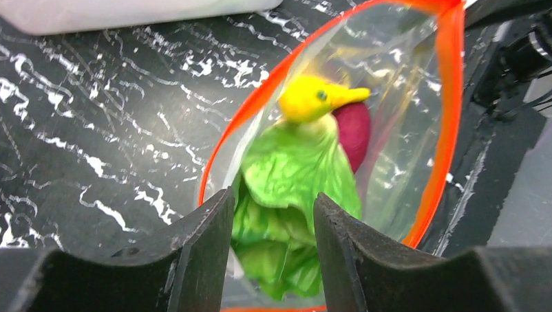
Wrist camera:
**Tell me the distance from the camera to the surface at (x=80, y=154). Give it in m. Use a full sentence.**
The surface at (x=80, y=154) has a depth from the camera of 0.370 m.

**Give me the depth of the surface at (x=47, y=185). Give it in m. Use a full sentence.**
In this image, the depth of the surface at (x=47, y=185) is roughly 0.357 m.

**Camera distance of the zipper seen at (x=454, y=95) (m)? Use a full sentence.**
The photo places the zipper seen at (x=454, y=95) at a depth of 0.151 m.

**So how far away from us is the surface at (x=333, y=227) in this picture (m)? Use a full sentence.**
In this image, the depth of the surface at (x=333, y=227) is roughly 0.097 m.

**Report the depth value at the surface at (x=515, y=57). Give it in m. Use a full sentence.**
The camera sees the surface at (x=515, y=57) at a depth of 0.438 m.

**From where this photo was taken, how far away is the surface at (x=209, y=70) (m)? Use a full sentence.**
The camera is separated from the surface at (x=209, y=70) by 0.419 m.

